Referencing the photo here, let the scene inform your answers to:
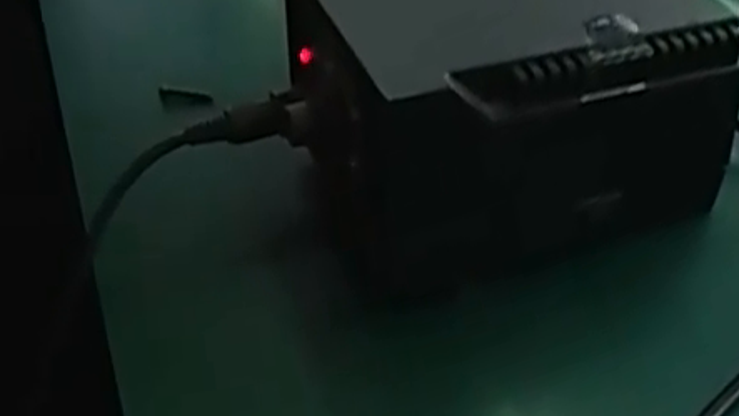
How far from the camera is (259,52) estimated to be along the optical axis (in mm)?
683

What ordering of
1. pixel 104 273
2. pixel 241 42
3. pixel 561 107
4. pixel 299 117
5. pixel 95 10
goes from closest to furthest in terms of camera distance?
pixel 561 107
pixel 299 117
pixel 104 273
pixel 241 42
pixel 95 10

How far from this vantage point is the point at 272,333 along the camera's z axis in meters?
0.44

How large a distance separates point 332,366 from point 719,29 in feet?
0.71

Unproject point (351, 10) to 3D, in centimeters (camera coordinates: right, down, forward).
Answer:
(-0.7, -7.7, 39.9)

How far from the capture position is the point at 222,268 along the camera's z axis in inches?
16.68

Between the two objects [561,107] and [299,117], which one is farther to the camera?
[299,117]

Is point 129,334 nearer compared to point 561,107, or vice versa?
point 561,107

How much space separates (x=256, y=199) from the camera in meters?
0.41

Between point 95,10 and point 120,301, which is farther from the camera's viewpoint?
point 95,10

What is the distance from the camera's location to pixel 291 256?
422 mm

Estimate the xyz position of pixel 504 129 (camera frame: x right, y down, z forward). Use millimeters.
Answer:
(44, -25, 324)

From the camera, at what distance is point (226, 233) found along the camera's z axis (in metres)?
0.42

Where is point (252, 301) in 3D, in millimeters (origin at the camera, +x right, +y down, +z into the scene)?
(-50, 40, 434)

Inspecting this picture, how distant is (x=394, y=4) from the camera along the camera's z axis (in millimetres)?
408

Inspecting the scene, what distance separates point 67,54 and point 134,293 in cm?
59.0

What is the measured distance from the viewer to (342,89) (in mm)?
349

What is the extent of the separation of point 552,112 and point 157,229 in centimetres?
17.1

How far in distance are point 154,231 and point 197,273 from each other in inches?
1.01

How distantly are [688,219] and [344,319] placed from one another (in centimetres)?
15.1

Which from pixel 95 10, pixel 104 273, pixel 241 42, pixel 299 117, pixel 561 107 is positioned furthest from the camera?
pixel 95 10

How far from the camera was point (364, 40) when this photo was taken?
41.7 cm

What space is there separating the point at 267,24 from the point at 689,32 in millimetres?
346
